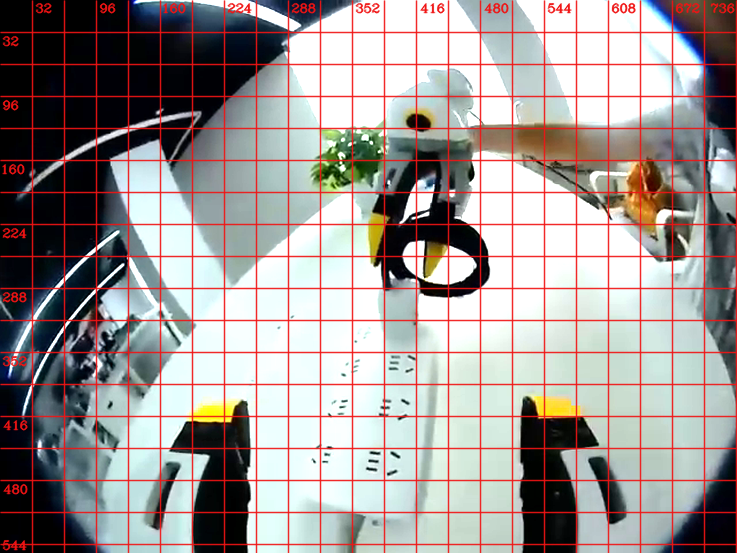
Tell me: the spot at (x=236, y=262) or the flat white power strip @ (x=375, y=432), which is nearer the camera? flat white power strip @ (x=375, y=432)
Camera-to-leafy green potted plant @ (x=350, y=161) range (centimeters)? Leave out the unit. 75.3
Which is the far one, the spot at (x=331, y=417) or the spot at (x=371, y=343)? spot at (x=371, y=343)
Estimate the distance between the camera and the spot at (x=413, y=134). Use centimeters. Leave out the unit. 19.7
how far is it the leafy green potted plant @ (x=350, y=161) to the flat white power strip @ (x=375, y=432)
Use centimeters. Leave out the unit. 81.5
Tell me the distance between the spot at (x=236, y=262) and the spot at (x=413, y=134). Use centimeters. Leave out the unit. 321.7
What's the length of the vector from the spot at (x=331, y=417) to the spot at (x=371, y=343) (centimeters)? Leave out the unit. 8.1
